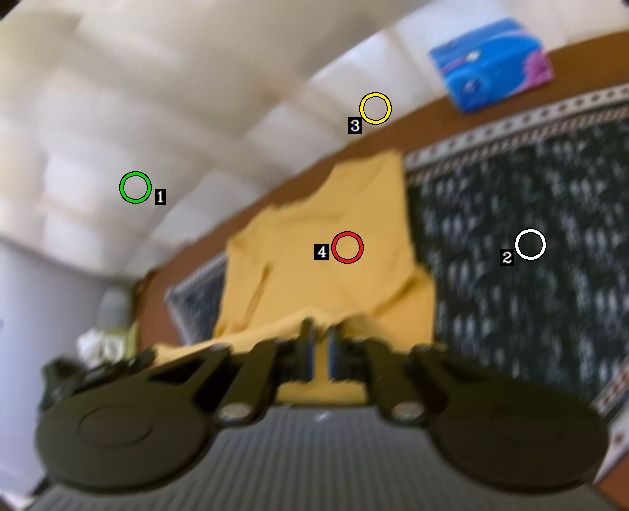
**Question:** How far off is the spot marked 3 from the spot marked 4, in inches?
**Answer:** 8.5 inches

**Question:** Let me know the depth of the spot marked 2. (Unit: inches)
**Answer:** 7.4 inches

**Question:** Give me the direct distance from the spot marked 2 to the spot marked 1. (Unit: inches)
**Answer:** 25.8 inches

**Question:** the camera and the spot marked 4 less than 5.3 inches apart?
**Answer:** No

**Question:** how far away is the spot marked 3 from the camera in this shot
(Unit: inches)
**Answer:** 14.8 inches

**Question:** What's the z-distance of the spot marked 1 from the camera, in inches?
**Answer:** 20.3 inches

